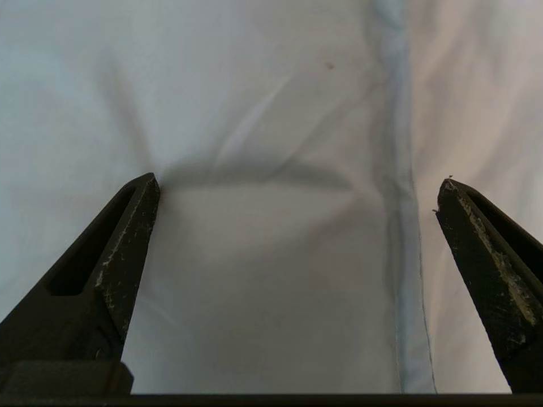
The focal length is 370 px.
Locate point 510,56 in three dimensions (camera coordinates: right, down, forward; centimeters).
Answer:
(12.4, -7.6, 18.7)

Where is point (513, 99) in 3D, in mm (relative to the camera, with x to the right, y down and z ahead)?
(124, -54, 185)

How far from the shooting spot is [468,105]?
0.19 metres

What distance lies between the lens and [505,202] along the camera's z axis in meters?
0.18

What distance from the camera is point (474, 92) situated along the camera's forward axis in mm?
193

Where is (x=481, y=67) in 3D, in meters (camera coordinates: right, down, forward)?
(0.112, -0.073, 0.193)

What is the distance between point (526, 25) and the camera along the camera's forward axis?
18.5 cm

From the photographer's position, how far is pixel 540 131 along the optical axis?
0.18 metres

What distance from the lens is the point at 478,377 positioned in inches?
6.96

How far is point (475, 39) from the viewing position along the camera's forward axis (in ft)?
0.64

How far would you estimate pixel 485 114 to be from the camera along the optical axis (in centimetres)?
19.0

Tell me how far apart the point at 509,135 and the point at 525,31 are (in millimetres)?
55

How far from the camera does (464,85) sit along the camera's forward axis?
19.5 cm
